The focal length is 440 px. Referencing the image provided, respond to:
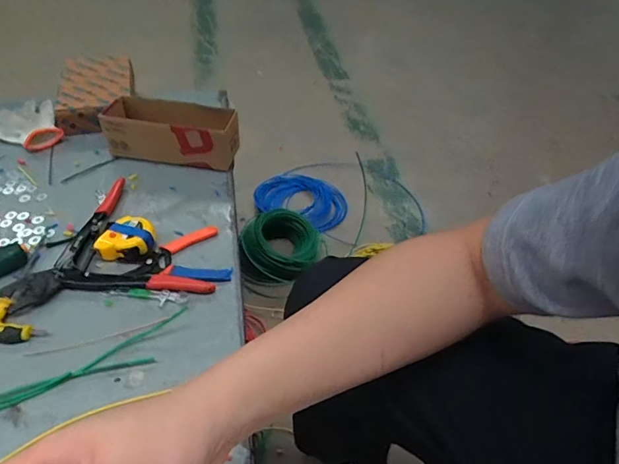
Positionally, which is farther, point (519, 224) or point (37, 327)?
point (37, 327)

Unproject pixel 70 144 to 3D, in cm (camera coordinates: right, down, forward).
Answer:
(-46.6, -17.1, 85.4)

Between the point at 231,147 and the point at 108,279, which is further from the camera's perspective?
the point at 231,147

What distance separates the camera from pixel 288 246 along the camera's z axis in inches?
52.20

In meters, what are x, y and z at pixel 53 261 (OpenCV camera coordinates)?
(-0.371, 0.042, 0.632)

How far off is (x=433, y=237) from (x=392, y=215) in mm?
1076

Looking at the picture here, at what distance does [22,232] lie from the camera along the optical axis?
2.232 feet

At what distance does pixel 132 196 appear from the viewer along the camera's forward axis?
0.748 metres

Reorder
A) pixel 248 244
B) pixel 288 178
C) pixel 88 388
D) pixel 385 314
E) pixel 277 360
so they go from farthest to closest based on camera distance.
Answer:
pixel 288 178 → pixel 248 244 → pixel 88 388 → pixel 385 314 → pixel 277 360

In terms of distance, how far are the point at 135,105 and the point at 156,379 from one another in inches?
20.76

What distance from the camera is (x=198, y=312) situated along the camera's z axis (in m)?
0.578

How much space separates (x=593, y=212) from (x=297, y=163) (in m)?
1.840

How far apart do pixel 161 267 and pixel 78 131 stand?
0.427m

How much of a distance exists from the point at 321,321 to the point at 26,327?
16.66 inches

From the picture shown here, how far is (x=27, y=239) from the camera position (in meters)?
0.671

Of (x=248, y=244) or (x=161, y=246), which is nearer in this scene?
(x=161, y=246)

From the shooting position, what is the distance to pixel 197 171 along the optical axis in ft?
2.657

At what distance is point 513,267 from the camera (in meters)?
0.353

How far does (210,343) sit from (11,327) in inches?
9.54

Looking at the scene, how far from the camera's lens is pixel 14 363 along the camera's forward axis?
1.728 ft

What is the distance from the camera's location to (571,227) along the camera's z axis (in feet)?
1.039

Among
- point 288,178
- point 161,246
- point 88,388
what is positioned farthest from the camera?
point 288,178

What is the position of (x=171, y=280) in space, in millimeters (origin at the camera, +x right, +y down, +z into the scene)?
(-192, 67, 606)
